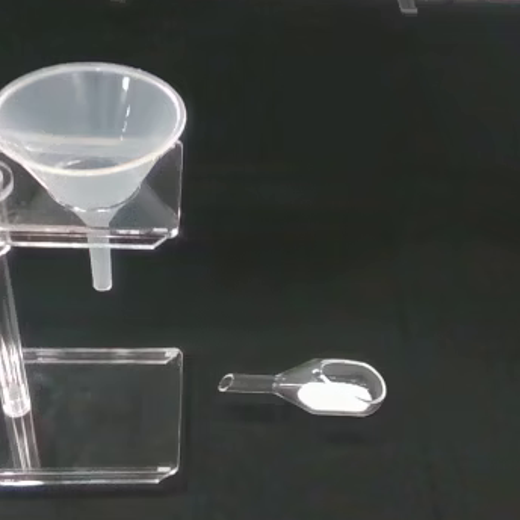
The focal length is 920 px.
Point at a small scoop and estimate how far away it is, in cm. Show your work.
Position in the image: (333, 387)
Endpoints: (220, 382), (386, 389)
Size in pixels = √((386 - 220)² + (389 - 382)²) = 166 px
True size ≈ 10.7 cm
Distance = focal length × true size / size in pixels = 920 × 10.7 / 166 = 59.3 cm
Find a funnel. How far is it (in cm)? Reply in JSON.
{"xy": [88, 127], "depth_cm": 46.5}
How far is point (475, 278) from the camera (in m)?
0.694
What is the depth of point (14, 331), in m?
0.515
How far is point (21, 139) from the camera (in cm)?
43.8
